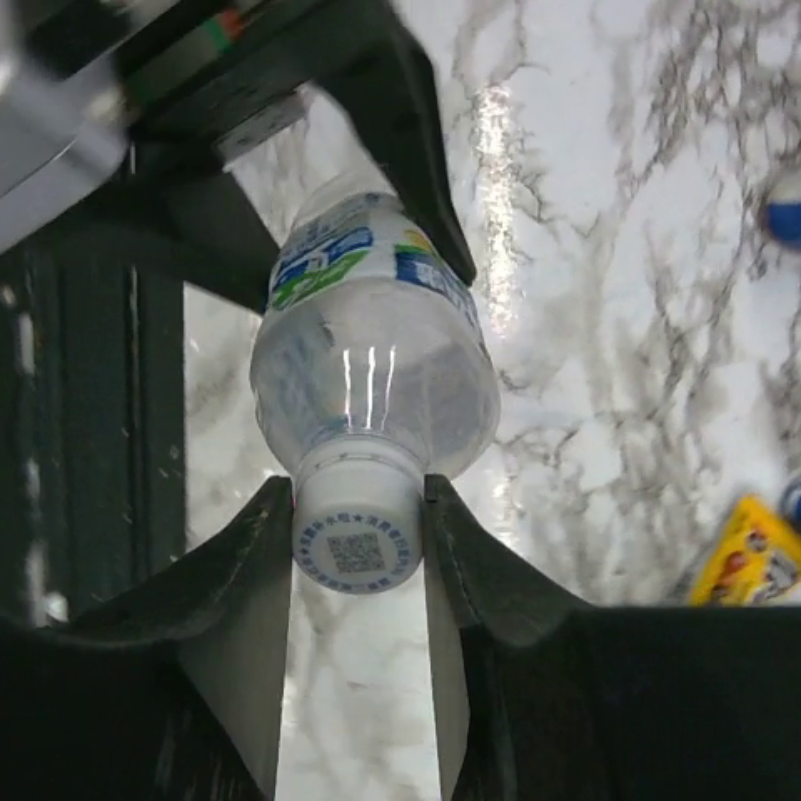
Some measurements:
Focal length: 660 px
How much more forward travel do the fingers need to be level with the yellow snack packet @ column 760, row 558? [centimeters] 9.2 cm
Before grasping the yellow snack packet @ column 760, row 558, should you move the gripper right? Yes
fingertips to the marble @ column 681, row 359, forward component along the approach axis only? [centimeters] 19.5 cm
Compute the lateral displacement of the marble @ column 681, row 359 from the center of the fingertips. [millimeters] 187 mm to the right
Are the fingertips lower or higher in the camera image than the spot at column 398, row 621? Higher
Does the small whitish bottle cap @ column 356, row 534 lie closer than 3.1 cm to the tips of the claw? Yes
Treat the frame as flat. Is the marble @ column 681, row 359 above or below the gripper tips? Above
